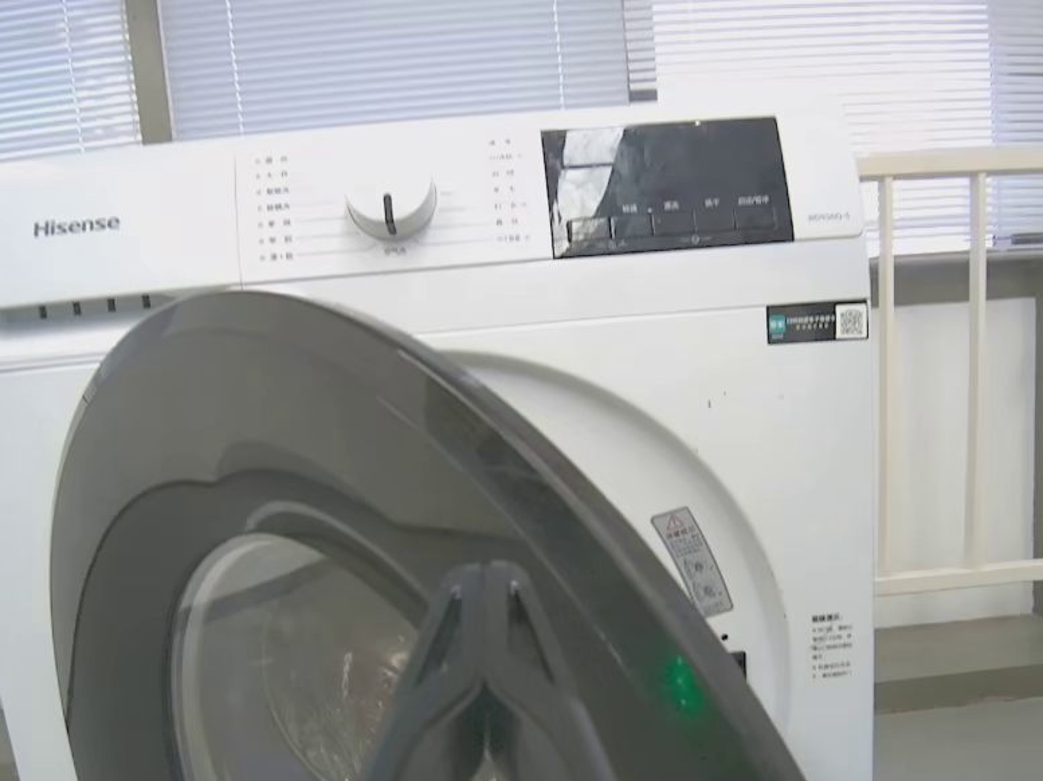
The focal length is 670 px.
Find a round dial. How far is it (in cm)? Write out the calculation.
Pixel: (388, 203)
Opposite edges: (346, 208), (435, 208)
Span in the image = 435 - 346 = 89 px
Physical span ≈ 5.4 cm
Depth = focal length · physical span / span in the image = 670 · 5.4 / 89 = 40.7 cm
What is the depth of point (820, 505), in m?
0.426
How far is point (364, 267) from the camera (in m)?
0.416
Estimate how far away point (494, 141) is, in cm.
42.3
